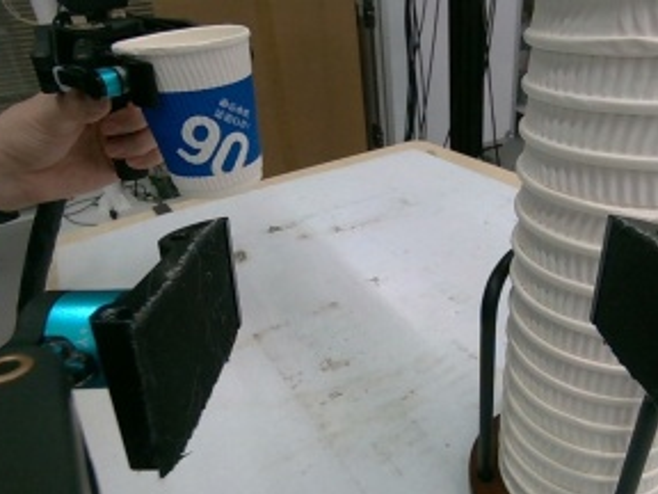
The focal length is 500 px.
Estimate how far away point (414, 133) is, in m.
1.487
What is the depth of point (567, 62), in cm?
14.0
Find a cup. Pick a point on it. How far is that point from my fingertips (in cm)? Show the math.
Where the fingertips would meet: pixel (416, 302), depth ≈ 11.2 cm
Cup: pixel (199, 120), depth ≈ 28.3 cm
Forward = object depth - fingertip depth = 28.3 - 11.2 = 17.1 cm
Right of the fingertips ≈ -11.0 cm
Down from the fingertips ≈ -9.4 cm
Distance = sqrt(forward^2 + right^2 + down^2) = sqrt(17.1^2 + (-11.0)^2 + (-9.4)^2) = 22.4 cm
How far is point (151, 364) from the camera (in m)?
0.072
